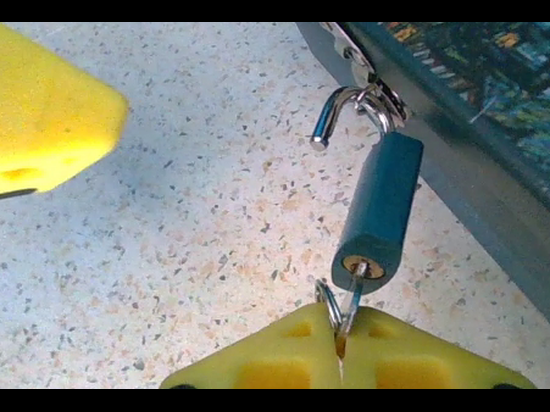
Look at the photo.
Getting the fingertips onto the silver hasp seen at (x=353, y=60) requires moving 2 mm to the right, 44 mm up and 37 mm forward.
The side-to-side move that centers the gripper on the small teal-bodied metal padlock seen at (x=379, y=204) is 6 mm to the right.
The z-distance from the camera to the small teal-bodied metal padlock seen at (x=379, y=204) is 83 mm.
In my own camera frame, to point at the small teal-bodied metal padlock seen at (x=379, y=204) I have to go up.
